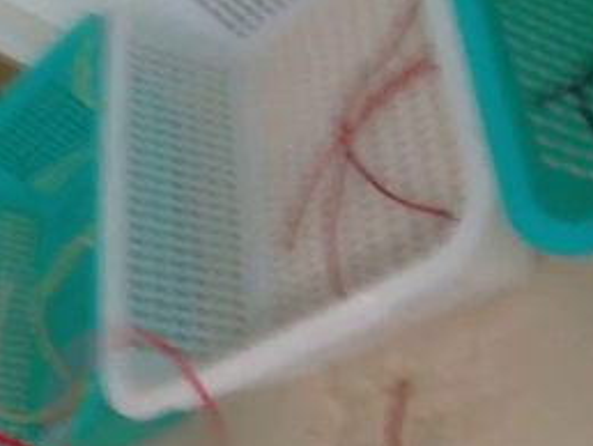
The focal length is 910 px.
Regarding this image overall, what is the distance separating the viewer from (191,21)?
2.237ft

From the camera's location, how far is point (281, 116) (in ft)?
2.130

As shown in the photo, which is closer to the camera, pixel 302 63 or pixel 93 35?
pixel 302 63

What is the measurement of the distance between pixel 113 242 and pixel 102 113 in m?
0.118

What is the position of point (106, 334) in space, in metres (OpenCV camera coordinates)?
(-0.114, 0.067, 0.535)

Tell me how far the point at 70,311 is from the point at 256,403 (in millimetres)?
258

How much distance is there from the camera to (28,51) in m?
0.861

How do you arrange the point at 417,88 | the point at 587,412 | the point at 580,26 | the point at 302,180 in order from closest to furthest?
the point at 587,412
the point at 580,26
the point at 417,88
the point at 302,180

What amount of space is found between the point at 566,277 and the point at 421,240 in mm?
88

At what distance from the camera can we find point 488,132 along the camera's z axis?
384mm

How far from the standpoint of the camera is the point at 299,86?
2.116ft

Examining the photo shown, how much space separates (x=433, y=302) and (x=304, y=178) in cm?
17.7

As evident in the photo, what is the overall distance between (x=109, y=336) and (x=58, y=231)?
0.322 meters

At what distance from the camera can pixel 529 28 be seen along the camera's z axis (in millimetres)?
431

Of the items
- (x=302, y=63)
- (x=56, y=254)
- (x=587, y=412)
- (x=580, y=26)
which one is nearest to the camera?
(x=587, y=412)

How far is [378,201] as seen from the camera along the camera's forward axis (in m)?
0.556

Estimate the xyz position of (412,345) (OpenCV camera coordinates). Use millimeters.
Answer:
(62, 68, 513)

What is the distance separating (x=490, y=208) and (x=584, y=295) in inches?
4.15

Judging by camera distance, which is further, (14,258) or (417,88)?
(14,258)

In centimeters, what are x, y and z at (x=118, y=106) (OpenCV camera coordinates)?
(-12.5, -8.1, 62.3)

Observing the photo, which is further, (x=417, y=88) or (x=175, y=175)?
(x=175, y=175)

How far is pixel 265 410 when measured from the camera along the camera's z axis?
576mm

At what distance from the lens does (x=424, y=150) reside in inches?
21.41
